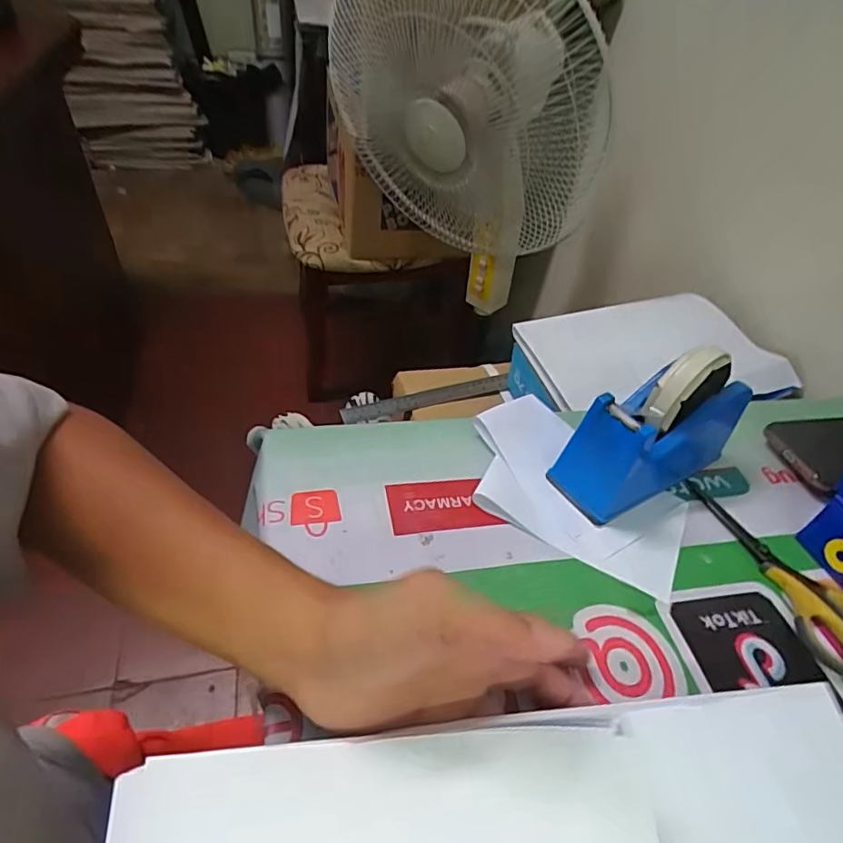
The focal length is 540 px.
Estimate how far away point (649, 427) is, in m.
0.38
